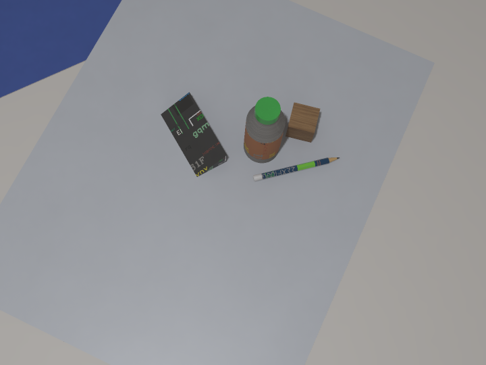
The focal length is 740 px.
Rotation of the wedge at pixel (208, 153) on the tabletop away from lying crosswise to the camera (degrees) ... 60°
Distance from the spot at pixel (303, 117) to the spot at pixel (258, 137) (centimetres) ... 9.4 cm
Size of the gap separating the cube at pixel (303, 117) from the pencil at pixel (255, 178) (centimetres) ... 2.7 cm
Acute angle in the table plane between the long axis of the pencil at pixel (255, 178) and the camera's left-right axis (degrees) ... 15°
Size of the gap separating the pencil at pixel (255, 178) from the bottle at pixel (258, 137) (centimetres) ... 1.4 cm
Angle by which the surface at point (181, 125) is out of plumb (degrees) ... 61°
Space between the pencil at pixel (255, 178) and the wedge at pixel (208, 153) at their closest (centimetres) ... 4.0 cm
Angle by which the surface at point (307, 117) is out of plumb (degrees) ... 90°
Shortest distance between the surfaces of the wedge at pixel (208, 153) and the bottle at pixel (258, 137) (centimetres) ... 2.7 cm
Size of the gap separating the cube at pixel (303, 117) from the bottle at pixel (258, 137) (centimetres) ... 1.1 cm
